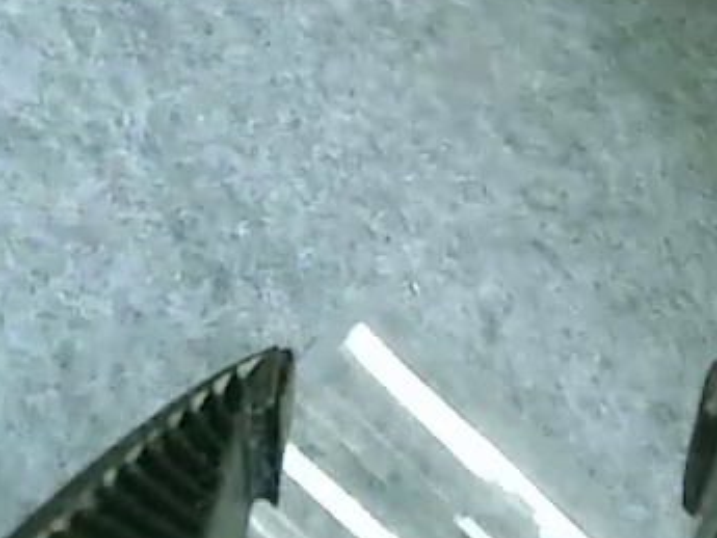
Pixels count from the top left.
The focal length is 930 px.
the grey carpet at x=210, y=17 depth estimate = 20.8 centimetres
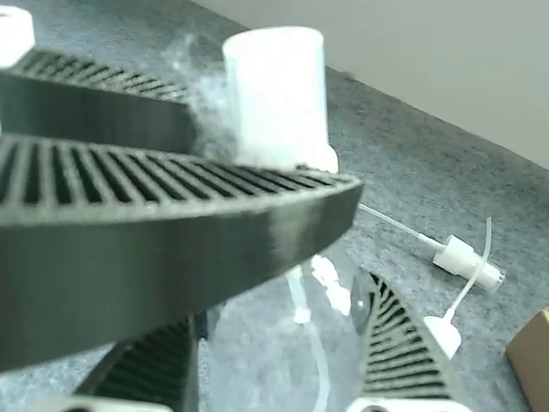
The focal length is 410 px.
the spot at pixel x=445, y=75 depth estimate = 42.0 centimetres
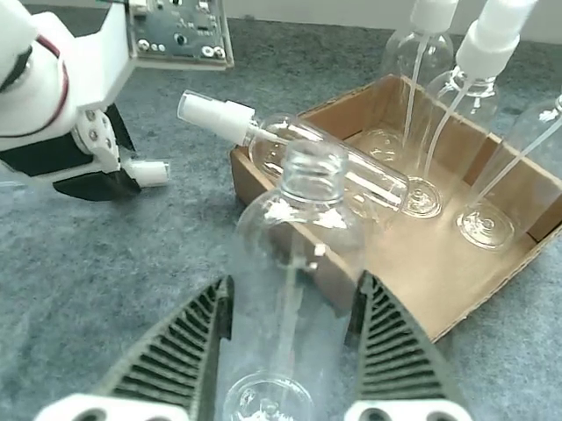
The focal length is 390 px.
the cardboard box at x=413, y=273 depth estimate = 24.6 centimetres
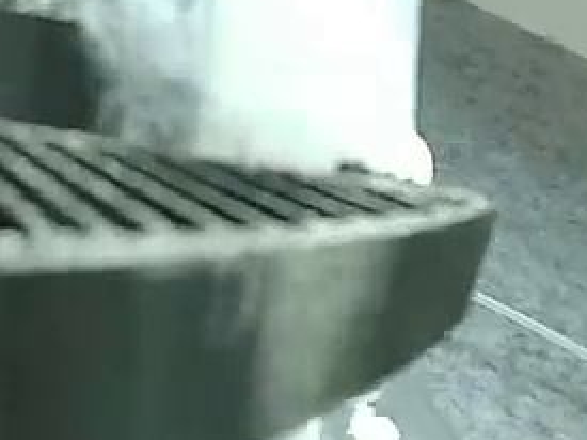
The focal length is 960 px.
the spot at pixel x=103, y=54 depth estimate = 9.8 centimetres
